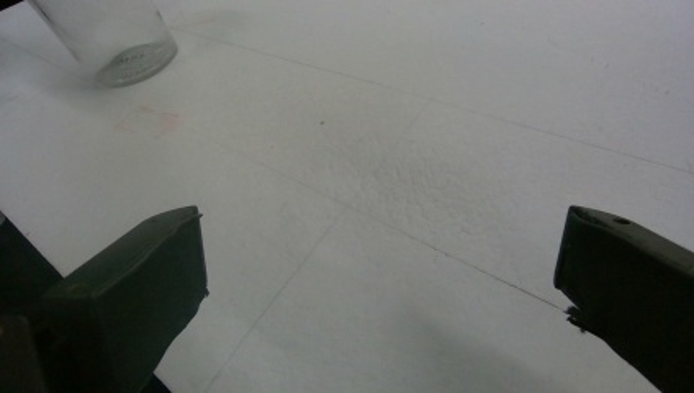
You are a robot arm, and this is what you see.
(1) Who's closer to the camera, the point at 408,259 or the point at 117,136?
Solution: point at 408,259
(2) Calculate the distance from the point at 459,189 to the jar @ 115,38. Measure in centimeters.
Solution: 26.8
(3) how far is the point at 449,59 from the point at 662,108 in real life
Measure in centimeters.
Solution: 12.3
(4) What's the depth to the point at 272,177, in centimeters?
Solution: 20.5
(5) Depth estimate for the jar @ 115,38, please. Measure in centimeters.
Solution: 26.2
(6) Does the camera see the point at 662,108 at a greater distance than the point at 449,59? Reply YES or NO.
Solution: NO
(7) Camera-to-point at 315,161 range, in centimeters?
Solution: 20.7
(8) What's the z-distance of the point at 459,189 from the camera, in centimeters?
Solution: 18.0
